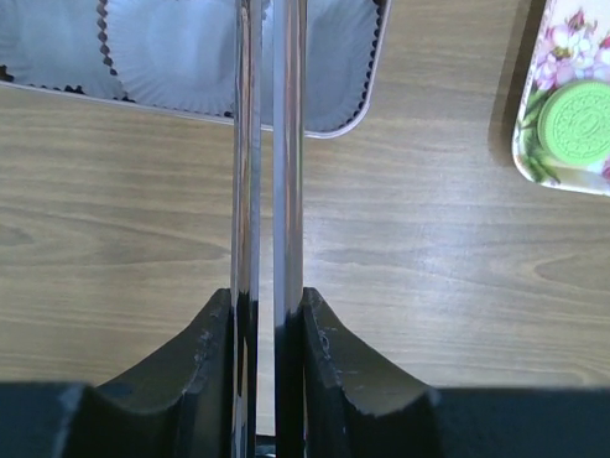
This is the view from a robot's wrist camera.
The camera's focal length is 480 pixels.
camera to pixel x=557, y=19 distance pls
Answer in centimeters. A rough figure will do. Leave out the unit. 26
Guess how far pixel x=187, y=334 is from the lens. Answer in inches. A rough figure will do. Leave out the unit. 4
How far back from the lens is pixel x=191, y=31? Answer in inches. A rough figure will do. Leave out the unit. 10
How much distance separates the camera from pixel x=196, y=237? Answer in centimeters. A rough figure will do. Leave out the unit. 29
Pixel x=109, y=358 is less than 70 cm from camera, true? Yes.
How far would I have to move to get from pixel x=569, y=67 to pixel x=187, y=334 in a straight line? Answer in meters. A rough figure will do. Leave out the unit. 0.26
